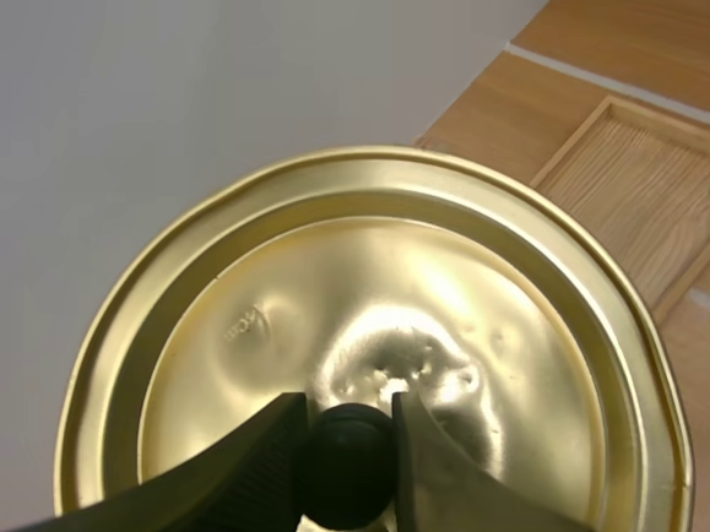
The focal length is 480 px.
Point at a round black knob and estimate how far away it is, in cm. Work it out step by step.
Position in the image: (345, 465)
Opposite edges: (345, 405), (345, 530)
Size in pixels = 530 - 405 = 125 px
Physical size ≈ 2.9 cm
Depth = focal length * physical size / size in pixels = 480 * 2.9 / 125 = 11.1 cm
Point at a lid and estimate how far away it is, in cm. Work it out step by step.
Position in the image: (358, 275)
Opposite edges: (100, 312), (675, 386)
Size in pixels = sqrt((675 - 100)^2 + (386 - 312)^2) = 580 px
Physical size ≈ 15.8 cm
Depth = focal length * physical size / size in pixels = 480 * 15.8 / 580 = 13.1 cm
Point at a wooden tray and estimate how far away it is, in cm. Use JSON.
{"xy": [660, 186], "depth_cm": 41.7}
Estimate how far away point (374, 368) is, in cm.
13.7
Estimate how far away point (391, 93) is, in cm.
46.4
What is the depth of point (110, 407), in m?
0.135
